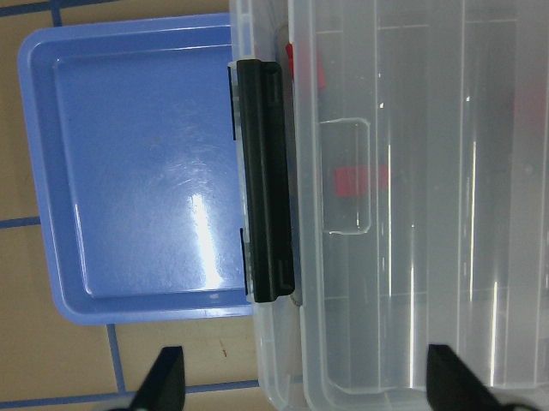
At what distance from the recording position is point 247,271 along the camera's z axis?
310 mm

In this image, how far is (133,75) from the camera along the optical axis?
0.450 meters

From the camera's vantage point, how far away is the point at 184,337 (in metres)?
0.496

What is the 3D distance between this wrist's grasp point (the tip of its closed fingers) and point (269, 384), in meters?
0.182

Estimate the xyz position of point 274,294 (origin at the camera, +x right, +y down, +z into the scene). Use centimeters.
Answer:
(-0.3, 6.8, 30.2)

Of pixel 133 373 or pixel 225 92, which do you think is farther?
pixel 133 373

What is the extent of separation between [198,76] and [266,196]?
224mm

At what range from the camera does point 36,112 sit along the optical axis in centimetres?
43.6

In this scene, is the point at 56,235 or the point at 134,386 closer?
the point at 56,235

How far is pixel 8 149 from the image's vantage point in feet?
1.531

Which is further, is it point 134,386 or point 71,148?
point 134,386

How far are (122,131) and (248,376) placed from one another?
0.338m

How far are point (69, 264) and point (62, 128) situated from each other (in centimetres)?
15.9

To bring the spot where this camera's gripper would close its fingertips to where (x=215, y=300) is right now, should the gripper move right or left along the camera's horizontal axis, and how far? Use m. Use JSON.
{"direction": "left", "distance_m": 0.086}

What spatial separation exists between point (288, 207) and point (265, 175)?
0.032 m

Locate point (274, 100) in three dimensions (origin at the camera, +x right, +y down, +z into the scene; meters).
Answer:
(-0.002, -0.077, 0.292)

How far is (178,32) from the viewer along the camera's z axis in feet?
1.380

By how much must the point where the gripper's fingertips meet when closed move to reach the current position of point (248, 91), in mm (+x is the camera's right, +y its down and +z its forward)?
(-33, -140, 123)

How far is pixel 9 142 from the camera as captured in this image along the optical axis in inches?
18.33

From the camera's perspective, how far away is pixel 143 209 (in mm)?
472

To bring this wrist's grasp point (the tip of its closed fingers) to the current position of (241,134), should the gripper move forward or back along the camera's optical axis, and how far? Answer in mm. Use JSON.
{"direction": "forward", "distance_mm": 130}

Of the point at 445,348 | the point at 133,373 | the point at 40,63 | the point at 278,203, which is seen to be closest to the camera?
the point at 445,348

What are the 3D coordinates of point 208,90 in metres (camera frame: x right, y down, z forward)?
(-0.080, -0.131, 0.452)

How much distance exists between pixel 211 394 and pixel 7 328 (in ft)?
0.891

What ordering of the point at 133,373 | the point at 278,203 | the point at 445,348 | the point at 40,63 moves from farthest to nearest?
the point at 133,373, the point at 40,63, the point at 278,203, the point at 445,348

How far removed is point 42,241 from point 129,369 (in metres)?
0.193

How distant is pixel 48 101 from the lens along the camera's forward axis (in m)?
0.447
